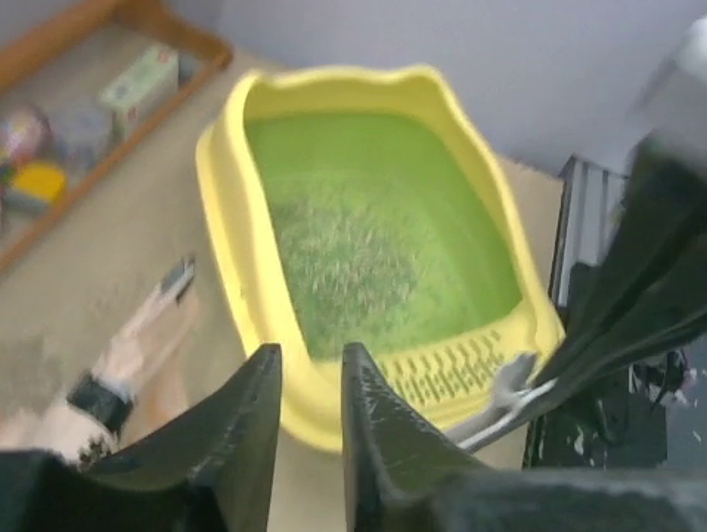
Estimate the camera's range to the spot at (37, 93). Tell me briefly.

Its depth is about 641 mm.

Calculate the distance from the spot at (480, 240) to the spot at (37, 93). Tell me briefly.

They're about 522 mm apart.

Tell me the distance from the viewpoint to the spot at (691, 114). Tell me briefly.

Roughly 160 mm.

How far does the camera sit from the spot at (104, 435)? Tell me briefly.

Estimated at 286 mm.

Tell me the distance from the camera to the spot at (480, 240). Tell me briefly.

It's about 599 mm away.

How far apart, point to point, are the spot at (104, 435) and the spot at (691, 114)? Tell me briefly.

284 mm or so.

